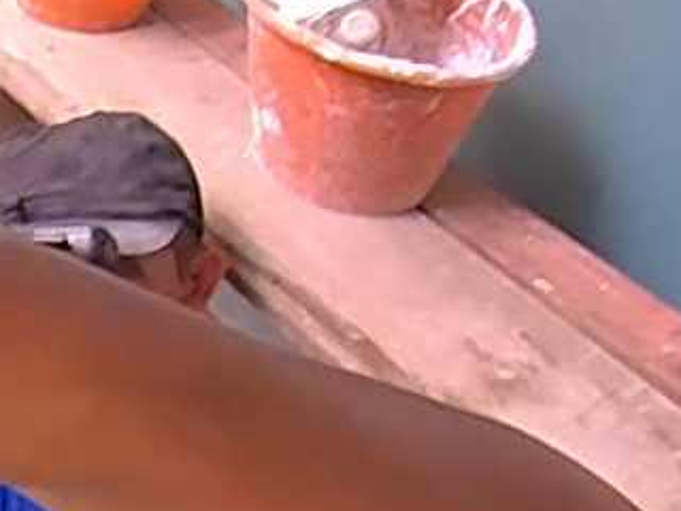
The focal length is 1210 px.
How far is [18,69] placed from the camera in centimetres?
131.3

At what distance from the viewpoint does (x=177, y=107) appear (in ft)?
4.09

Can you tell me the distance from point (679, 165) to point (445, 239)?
0.41 meters

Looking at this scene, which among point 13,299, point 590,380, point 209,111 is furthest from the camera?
point 209,111

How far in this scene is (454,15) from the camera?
1238mm

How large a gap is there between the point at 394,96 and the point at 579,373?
0.29 metres

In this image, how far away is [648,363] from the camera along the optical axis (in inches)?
43.77

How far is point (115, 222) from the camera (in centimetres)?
93.3

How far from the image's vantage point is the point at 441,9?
1.25m

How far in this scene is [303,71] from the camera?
1.06 metres

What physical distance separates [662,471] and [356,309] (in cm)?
28.5

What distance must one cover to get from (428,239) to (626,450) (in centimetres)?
27.2

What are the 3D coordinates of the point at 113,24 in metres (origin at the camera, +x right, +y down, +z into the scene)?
(-0.257, -0.262, 1.351)

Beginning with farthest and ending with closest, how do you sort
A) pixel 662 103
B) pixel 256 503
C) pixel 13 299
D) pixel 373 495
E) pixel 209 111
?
pixel 662 103, pixel 209 111, pixel 373 495, pixel 256 503, pixel 13 299

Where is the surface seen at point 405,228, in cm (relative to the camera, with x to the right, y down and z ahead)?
(6.2, -2.6, 117.0)

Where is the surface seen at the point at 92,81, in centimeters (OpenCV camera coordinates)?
(-26.5, -18.5, 127.5)

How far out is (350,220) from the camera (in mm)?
1135

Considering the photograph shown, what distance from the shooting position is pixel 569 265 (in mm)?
1182

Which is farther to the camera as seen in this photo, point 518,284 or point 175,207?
point 518,284

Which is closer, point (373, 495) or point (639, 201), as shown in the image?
point (373, 495)

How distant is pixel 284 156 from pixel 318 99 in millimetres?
95

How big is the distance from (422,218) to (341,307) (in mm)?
153

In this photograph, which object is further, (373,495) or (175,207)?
(175,207)
